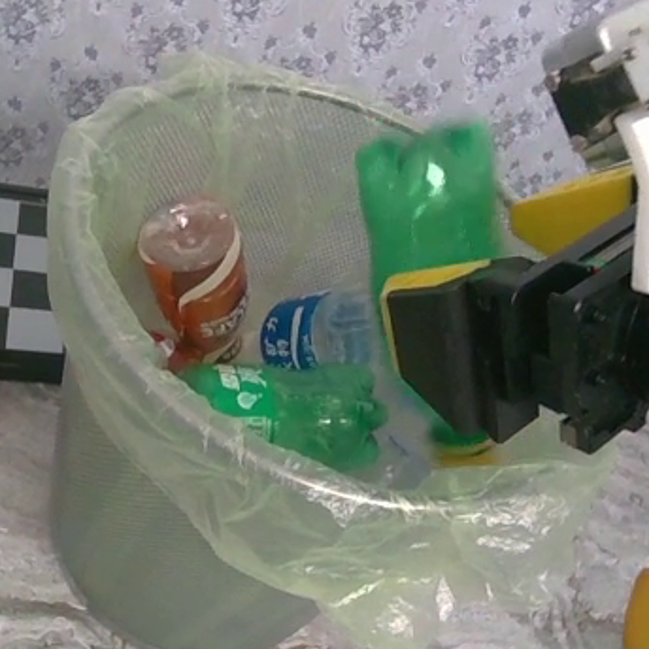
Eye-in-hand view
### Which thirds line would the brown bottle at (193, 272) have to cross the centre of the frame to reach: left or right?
right

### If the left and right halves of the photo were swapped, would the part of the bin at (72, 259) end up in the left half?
no

